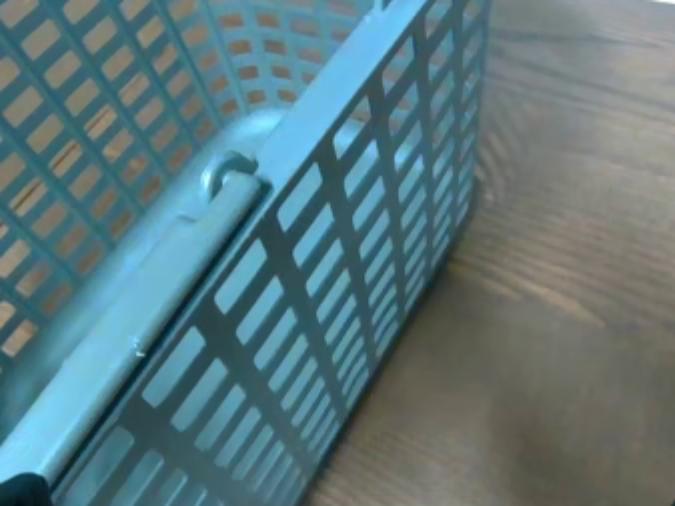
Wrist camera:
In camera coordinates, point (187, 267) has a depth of 16.2 centimetres.
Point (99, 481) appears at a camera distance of 18.5 centimetres.
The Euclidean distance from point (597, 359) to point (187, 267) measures 32.8 centimetres.
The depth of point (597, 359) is 41.0 centimetres.
